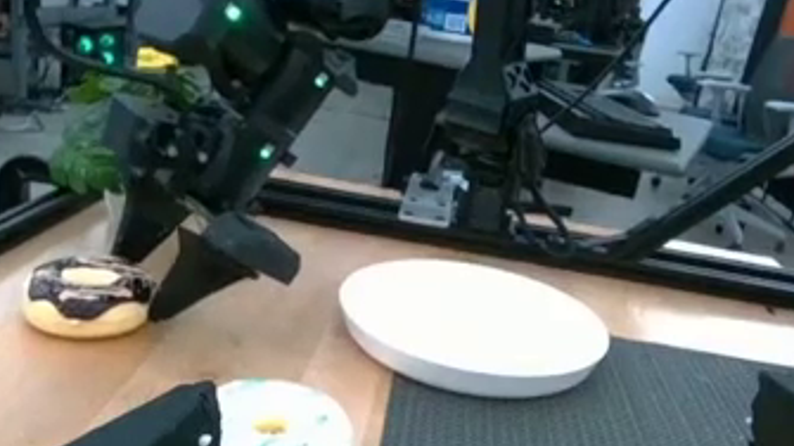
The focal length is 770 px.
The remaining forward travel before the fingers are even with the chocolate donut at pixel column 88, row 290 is 14.0 inches.
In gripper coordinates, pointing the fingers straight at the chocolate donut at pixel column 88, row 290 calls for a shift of 8.5 inches left and 5.0 inches down.
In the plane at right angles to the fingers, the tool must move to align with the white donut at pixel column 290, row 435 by 2.8 inches left and 6.2 inches down.
